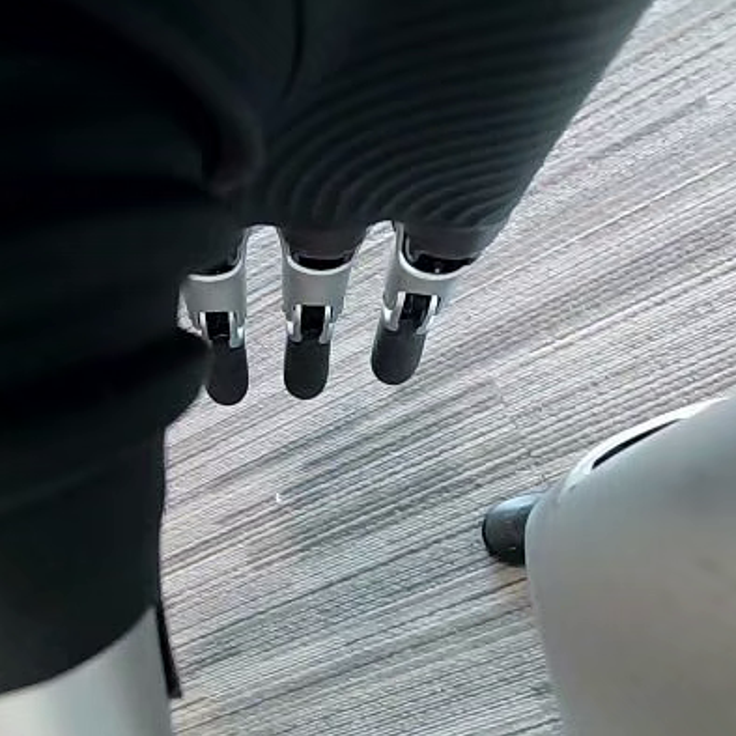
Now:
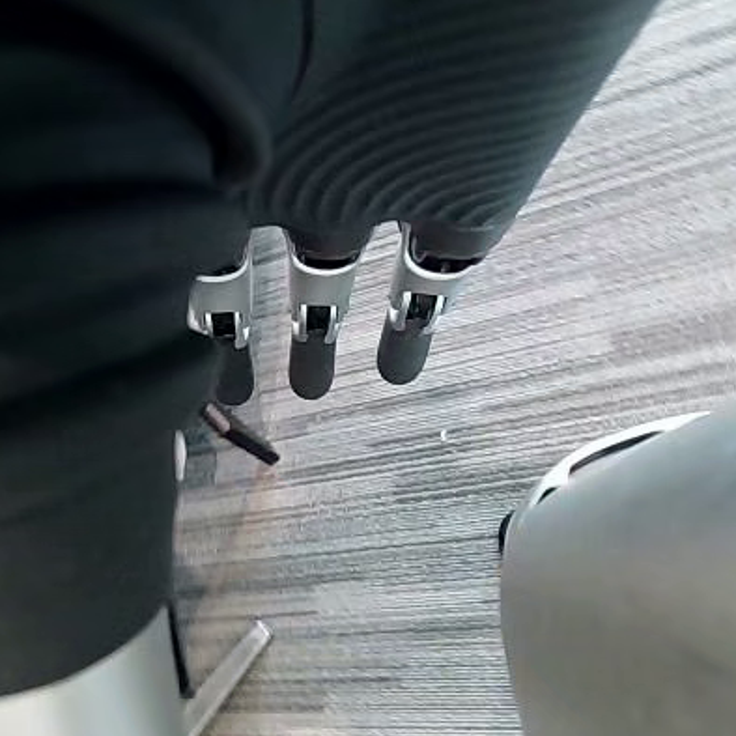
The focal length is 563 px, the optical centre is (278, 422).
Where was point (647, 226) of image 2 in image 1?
hidden
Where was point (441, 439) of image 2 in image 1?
[276, 497]
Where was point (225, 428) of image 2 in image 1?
hidden
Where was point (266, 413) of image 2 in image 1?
hidden
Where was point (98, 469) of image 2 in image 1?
on the gripper
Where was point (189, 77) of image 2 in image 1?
on the gripper
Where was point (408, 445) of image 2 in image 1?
[249, 509]
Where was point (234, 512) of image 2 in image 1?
hidden
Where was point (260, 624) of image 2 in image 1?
hidden
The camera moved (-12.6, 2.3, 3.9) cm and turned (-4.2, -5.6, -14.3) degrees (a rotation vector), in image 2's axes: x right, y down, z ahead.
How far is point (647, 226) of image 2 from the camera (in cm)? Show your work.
Same point in image 1: hidden, so can't triangulate
Estimated depth ≈ 54.4 cm
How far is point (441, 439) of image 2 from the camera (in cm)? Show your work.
Same point in image 1: (276, 497)
Lens distortion: small
With the camera's turn undone = (276, 497) rotated by (4.2, 5.6, 14.3) degrees = (317, 460)
Parallax in x = 317 - 441 = -124 px
Pixels from centre = 317 - 278 = 39 px
Depth = (focal length * move right - pixels from centre * move ahead) / parallax = (563 * (-12.6) - 39 * 3.9) / (-124) = (-7093.8 - 152.1) / (-124) = -7245.9 / (-124) = 58.4 cm
